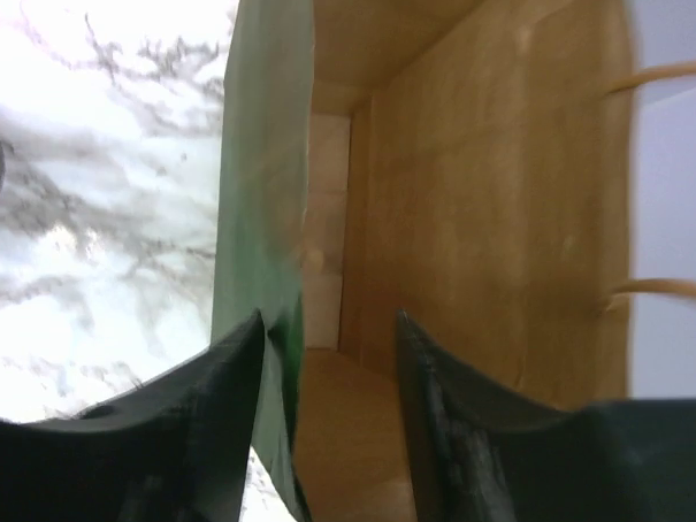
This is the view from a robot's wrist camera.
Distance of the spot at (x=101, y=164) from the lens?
33.9 centimeters
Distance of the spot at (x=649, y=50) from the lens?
34.7 centimeters
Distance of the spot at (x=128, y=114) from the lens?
34.5 centimeters
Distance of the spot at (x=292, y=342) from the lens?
12.6 centimeters
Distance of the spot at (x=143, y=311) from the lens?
34.8 centimeters
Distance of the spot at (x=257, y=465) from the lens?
37.5 centimeters
